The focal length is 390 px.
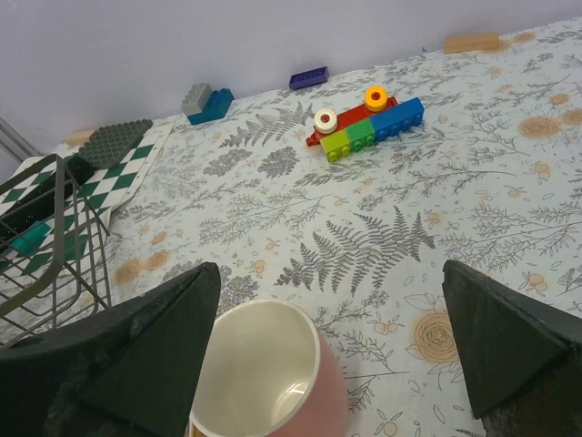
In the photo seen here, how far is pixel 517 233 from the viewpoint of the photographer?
0.322m

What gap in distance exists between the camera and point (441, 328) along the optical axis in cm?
29.4

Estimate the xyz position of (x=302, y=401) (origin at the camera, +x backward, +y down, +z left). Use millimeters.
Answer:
(-194, 91, -6)

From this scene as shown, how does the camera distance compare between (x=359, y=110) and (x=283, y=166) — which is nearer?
(x=359, y=110)

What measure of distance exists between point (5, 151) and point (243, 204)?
651mm

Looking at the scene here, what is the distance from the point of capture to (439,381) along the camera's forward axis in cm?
26.8

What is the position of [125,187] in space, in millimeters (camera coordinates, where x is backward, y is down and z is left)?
(-629, -48, 252)

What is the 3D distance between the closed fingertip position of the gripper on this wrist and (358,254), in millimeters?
231

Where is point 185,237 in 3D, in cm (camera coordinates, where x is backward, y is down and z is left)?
(-49.0, 2.3, 12.6)

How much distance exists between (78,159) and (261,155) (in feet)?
1.070

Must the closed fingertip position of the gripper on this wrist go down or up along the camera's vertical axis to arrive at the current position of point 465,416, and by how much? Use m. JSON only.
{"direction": "down", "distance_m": 0.111}

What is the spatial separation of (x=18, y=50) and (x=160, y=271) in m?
0.531

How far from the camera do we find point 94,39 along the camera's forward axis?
2.226 ft

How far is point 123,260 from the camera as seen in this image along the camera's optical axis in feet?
1.650

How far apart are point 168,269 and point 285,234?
5.59 inches

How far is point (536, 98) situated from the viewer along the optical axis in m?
0.430

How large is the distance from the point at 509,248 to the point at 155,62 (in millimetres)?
631

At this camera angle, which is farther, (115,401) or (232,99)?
(232,99)

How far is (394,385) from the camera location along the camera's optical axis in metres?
0.278

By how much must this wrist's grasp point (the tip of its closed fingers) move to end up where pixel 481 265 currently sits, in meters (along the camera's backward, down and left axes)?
(-0.167, 0.019, -0.145)

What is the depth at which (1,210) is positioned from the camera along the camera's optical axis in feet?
2.393

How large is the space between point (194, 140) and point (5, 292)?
1.077 ft

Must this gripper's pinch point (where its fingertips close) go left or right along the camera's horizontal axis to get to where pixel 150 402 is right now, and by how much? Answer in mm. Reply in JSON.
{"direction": "left", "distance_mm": 49}

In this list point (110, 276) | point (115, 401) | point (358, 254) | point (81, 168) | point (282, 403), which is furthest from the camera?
point (81, 168)

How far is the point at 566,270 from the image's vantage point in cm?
28.4

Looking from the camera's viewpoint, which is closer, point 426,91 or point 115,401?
point 115,401

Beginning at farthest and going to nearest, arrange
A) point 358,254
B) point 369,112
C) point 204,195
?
point 204,195 → point 369,112 → point 358,254
